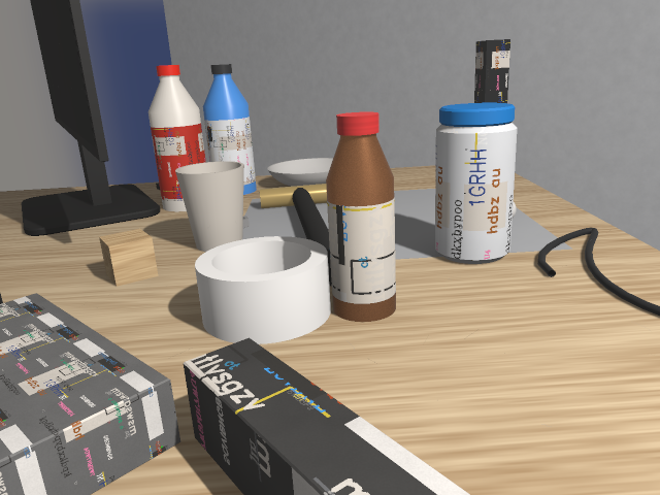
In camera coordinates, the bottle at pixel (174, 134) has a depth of 28.7 inches.
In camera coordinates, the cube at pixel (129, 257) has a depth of 20.0 inches.
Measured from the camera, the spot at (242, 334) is 15.3 inches away.
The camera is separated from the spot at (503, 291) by 17.8 inches.
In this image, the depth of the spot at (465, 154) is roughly 18.8 inches.
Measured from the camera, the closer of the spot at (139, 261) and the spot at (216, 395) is the spot at (216, 395).
